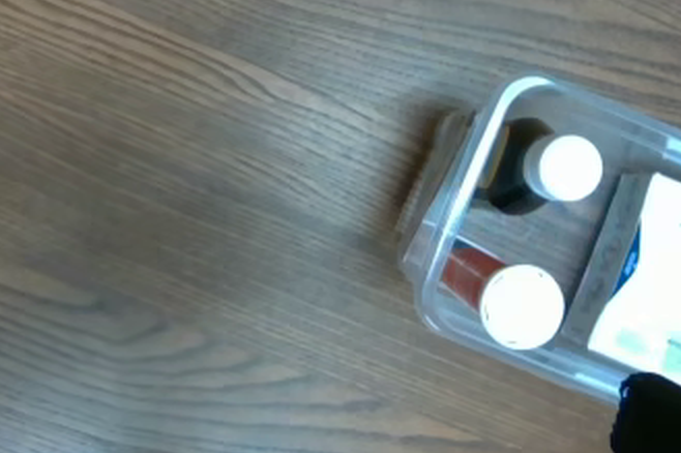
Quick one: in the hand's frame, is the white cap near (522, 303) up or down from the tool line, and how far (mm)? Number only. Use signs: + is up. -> -99
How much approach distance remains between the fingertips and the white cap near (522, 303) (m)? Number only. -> 0.147
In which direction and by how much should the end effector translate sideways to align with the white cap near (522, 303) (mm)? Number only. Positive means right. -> +93
